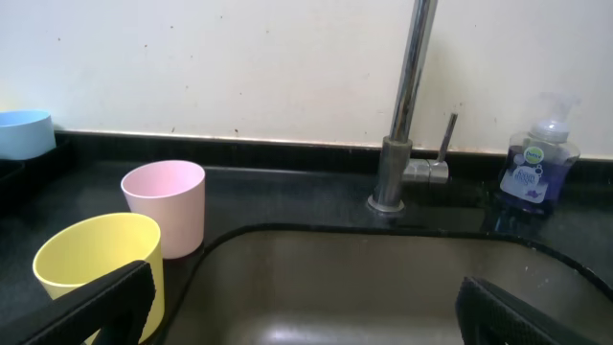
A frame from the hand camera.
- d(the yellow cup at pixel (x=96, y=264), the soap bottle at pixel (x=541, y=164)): 18.9 inches
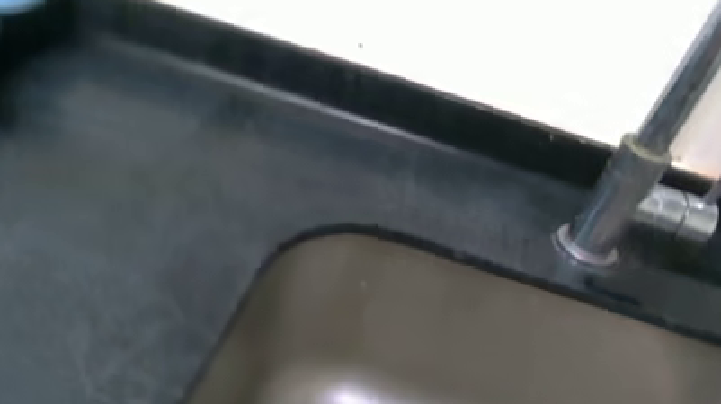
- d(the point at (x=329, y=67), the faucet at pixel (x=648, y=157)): 9.7 inches
